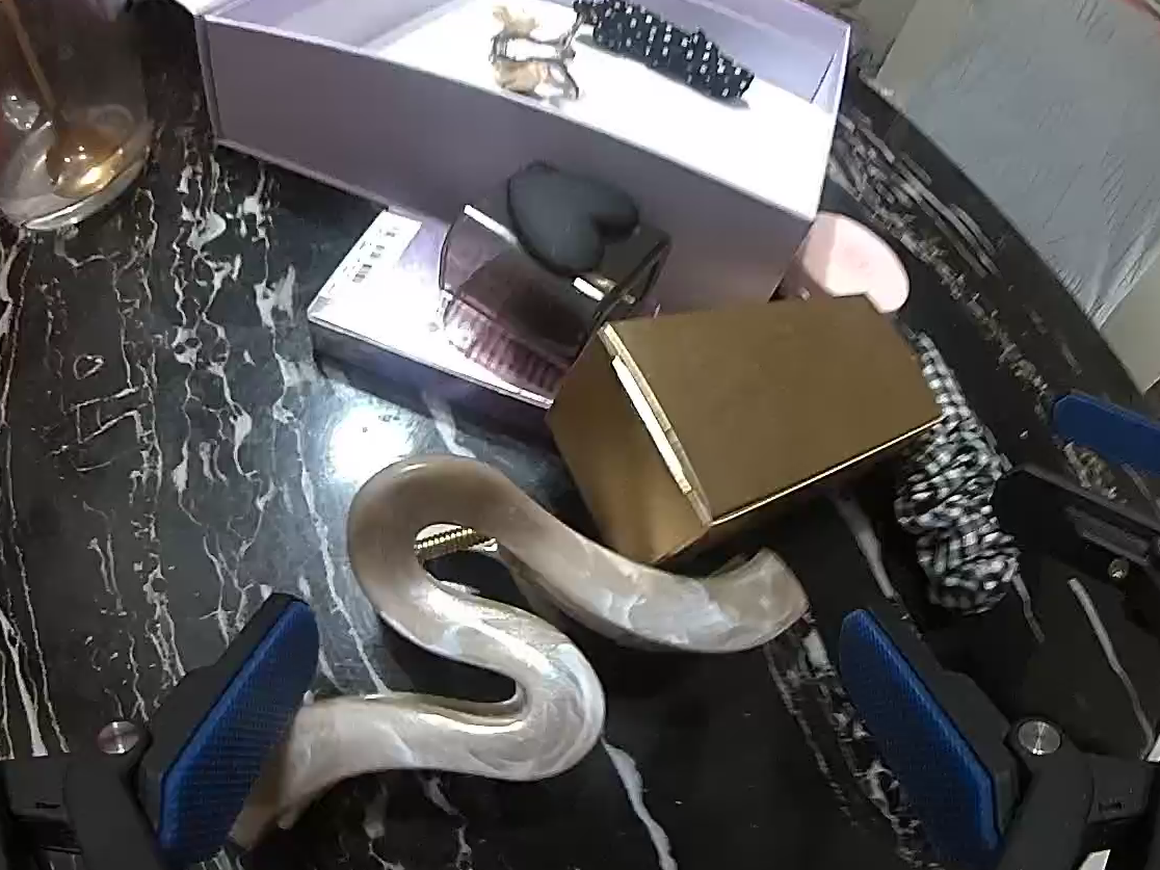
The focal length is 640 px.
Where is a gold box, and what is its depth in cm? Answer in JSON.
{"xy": [682, 423], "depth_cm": 11.8}
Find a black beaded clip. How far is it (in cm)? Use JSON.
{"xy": [625, 29], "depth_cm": 28.9}
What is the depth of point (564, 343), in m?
0.154
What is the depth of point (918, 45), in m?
1.355
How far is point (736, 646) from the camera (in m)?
0.119
